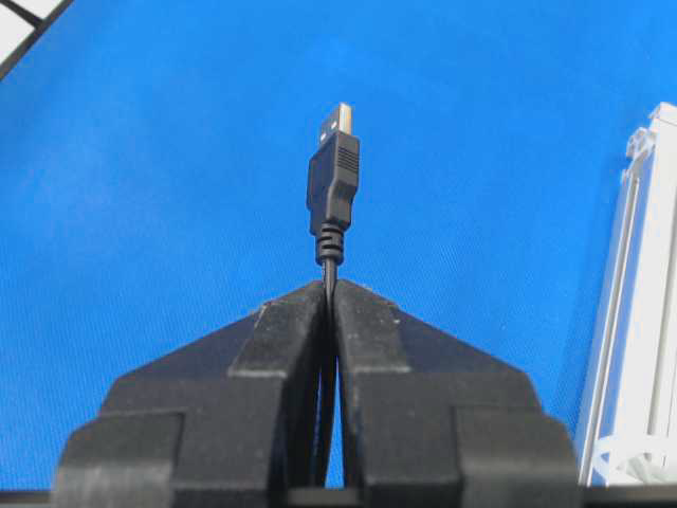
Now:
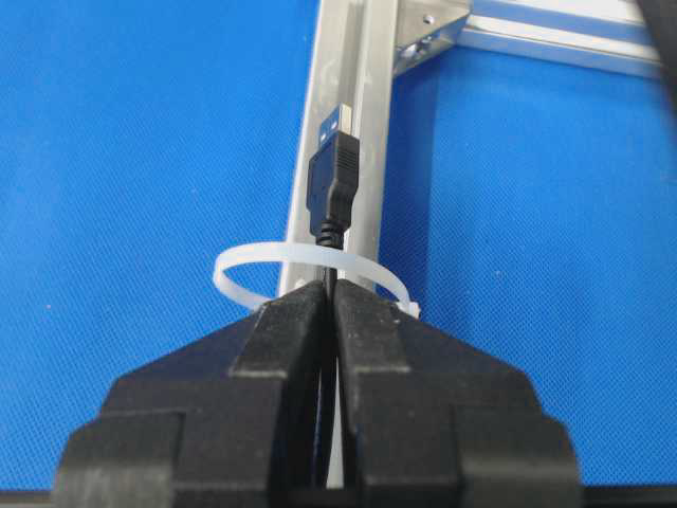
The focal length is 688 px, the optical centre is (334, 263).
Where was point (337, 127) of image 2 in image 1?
moved
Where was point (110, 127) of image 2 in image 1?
[434, 252]
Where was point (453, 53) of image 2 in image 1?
out of view
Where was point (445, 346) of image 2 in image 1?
on the gripper
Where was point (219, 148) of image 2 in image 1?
[528, 293]
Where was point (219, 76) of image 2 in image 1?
[531, 223]
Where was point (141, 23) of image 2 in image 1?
[465, 158]
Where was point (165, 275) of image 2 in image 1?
hidden
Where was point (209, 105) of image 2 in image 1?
[521, 249]
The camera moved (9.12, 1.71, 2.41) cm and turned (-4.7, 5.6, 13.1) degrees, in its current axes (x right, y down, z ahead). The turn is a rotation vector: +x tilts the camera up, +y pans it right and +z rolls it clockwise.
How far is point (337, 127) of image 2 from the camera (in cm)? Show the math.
Same point in image 1: it moved, so can't triangulate
Estimated depth: about 15.4 cm
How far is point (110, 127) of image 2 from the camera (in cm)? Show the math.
Same point in image 1: (434, 252)
Lens distortion: small
With the camera's turn undone = (434, 252) rotated by (4.7, -5.6, -13.1) degrees = (356, 181)
Shift in x = 356 - 110 = 246 px
Pixels from centre = 356 - 334 = 22 px
Depth = (focal length * move right - pixels from centre * move ahead) / shift = (688 * 9.12 - 22 * 2.41) / 246 = (6274.56 - 53.02) / 246 = 6221.54 / 246 = 25.3 cm
